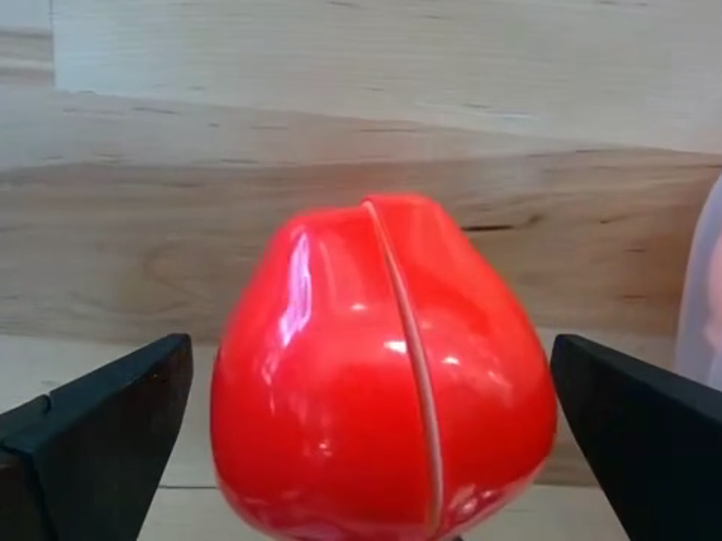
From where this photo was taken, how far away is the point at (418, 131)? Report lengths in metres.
~0.108 meters
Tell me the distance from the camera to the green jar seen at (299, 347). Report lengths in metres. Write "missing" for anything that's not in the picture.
missing
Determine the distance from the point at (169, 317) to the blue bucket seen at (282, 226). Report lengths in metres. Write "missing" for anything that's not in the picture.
missing
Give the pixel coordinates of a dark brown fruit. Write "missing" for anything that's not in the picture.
missing
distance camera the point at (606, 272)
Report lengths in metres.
~0.119 meters
